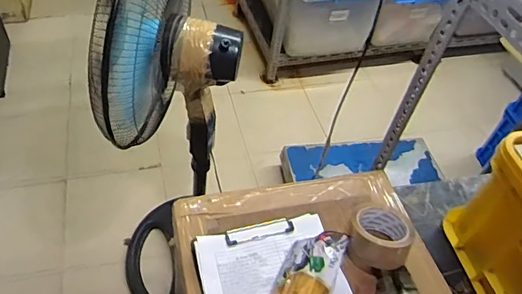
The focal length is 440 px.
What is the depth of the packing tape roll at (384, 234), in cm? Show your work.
Endpoints: (349, 237), (413, 237)
Physical size ≈ 10.5 cm
Size in the image = 413 − 349 = 64 px
Depth = focal length × physical size / size in the image = 440 × 10.5 / 64 = 72.2 cm
